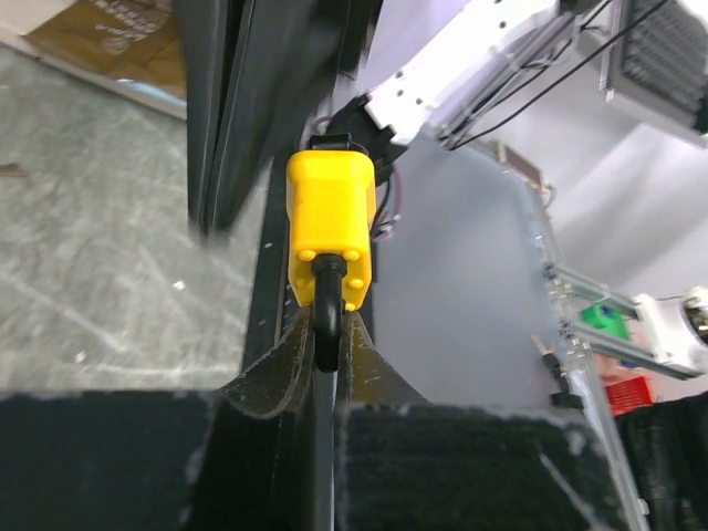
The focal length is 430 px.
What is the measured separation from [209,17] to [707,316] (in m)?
1.013

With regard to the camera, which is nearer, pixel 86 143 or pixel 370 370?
pixel 370 370

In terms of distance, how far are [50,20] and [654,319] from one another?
107.1 cm

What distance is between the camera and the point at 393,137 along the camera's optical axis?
464mm

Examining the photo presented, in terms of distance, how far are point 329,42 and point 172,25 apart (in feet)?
1.616

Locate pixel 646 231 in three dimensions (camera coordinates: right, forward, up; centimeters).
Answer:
(90.1, 131.3, 11.2)

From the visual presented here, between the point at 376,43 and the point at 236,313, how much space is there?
20.60 inches

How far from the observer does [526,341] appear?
67.5cm

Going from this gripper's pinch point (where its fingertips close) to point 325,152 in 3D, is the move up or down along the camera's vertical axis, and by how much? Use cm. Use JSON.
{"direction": "up", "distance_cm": 5.3}

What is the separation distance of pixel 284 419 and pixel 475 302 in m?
0.629

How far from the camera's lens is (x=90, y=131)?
45.4 cm

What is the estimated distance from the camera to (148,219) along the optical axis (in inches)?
17.36

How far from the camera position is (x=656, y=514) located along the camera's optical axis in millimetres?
785

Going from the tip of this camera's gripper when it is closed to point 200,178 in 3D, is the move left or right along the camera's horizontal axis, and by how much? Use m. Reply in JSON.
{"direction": "left", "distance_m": 0.036}

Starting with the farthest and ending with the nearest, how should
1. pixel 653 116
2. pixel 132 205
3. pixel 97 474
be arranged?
pixel 653 116 → pixel 132 205 → pixel 97 474

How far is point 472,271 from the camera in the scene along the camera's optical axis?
0.688 meters

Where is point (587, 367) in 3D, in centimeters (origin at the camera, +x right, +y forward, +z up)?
(39.9, 72.9, -16.9)

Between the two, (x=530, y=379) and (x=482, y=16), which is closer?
(x=482, y=16)

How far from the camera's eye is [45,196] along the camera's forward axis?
0.397 m

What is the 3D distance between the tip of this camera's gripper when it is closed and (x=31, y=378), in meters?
0.305

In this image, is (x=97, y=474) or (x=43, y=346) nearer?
(x=97, y=474)

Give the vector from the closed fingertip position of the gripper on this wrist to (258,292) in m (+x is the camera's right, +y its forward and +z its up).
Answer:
(-0.096, 0.321, -0.009)

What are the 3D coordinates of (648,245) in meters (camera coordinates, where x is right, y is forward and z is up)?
(0.944, 1.365, 0.074)

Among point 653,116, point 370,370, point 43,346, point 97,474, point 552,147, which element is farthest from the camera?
point 552,147

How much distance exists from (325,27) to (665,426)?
1.000m

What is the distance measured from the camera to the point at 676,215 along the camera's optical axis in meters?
1.257

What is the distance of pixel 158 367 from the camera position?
1.245 ft
